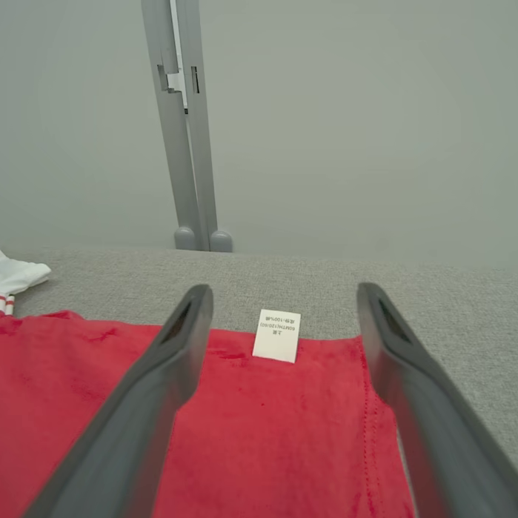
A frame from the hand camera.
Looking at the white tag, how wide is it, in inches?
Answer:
1.1 inches, roughly.
